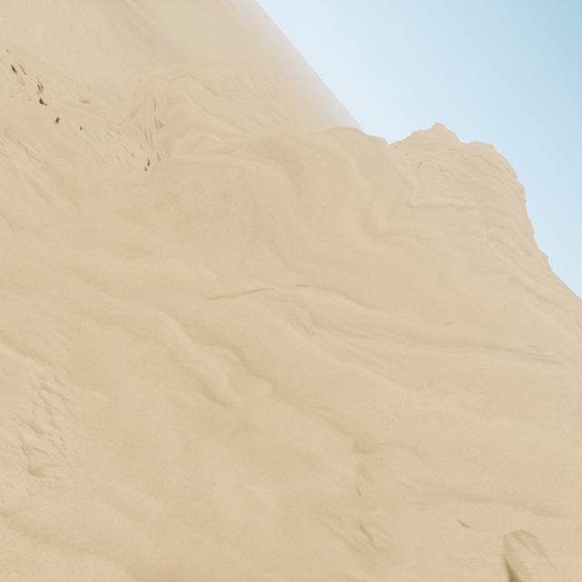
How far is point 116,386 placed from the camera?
613 cm

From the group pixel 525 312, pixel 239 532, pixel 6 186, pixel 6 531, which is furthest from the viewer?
pixel 6 186

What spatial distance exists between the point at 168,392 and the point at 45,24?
161 feet

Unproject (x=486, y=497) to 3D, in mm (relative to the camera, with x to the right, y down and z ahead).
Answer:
(4629, 4910, 6906)

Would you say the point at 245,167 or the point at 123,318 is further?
the point at 245,167

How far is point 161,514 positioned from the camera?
18.7 ft

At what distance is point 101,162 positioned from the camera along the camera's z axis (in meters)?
13.2

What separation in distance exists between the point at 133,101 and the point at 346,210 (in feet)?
67.0

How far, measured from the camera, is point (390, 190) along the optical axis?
7957 millimetres

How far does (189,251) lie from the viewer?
23.9 ft

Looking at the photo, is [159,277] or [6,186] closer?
[159,277]

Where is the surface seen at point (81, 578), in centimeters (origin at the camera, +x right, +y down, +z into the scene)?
(-347, 476, 481)

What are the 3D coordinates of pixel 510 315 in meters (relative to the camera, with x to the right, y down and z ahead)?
(6.20, 0.68, 8.21)

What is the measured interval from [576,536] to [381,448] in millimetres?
5031

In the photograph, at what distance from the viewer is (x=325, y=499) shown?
7141mm

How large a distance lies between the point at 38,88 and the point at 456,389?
25.6m

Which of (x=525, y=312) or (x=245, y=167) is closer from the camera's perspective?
(x=245, y=167)

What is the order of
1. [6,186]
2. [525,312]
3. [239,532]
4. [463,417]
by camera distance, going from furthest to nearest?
[6,186], [525,312], [463,417], [239,532]

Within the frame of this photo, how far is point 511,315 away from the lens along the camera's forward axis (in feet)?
26.9

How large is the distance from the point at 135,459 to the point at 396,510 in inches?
248

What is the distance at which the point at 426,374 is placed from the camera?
7.22 m

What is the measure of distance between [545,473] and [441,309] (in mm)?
4395

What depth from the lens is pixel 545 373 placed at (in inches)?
275
